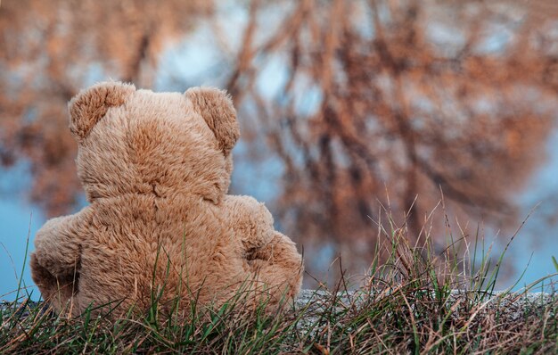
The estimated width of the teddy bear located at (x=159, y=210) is 26.4 cm.
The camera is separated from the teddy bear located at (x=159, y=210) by 85.4 cm.
